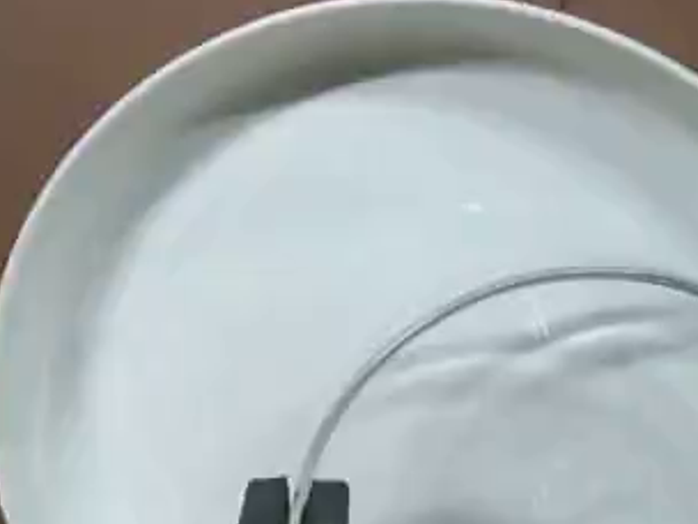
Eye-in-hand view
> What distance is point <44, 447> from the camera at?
Roughly 20.3 cm.
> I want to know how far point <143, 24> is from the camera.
Roughly 18.6 cm.
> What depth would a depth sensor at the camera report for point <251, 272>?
Roughly 19.5 cm.
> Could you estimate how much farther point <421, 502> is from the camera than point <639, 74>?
Roughly 4.0 cm.
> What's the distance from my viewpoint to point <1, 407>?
Roughly 19.5 cm.
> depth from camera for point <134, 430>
Roughly 20.8 cm.
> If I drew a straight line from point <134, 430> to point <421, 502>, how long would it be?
Roughly 6.8 cm.
